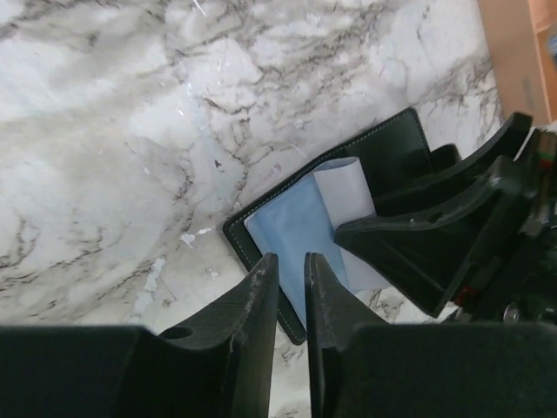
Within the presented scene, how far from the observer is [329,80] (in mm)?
254

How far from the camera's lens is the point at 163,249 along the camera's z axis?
21.6 centimetres

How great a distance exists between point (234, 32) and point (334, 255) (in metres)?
0.153

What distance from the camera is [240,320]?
82mm

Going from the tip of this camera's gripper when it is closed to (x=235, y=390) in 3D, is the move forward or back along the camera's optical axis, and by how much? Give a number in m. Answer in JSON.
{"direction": "back", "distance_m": 0.090}

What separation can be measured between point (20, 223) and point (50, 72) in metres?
0.071

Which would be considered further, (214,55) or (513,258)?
(214,55)

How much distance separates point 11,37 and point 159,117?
6.8 cm

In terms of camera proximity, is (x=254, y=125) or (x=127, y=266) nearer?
(x=127, y=266)

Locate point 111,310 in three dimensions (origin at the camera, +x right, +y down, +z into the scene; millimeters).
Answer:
(-88, 54, 207)

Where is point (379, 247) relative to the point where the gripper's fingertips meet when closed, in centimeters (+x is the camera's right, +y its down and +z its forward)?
(5.6, 0.3, 7.7)

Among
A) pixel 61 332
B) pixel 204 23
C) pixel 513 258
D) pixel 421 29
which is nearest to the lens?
pixel 61 332

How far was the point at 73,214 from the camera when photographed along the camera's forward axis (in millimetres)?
194

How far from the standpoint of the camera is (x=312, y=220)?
9.65 inches

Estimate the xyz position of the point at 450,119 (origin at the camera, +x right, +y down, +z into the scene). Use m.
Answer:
(0.149, -0.078, 0.315)

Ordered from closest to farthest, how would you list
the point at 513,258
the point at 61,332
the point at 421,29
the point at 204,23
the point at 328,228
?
the point at 61,332 → the point at 513,258 → the point at 204,23 → the point at 328,228 → the point at 421,29

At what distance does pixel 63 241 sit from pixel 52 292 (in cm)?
2.5

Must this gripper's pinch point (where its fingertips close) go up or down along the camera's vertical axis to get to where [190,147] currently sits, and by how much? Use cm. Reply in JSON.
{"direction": "up", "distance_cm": 5.5}

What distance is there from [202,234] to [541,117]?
0.314m

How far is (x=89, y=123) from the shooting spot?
0.193m

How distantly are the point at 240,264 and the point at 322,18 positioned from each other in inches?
6.63

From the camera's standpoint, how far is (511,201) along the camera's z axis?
15.1cm

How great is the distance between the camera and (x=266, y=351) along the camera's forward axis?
0.323 ft

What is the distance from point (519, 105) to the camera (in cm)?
33.3

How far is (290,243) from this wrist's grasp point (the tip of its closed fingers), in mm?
91

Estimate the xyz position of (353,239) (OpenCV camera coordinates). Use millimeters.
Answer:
(48, 20, 236)

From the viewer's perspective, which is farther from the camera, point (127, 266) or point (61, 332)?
point (127, 266)
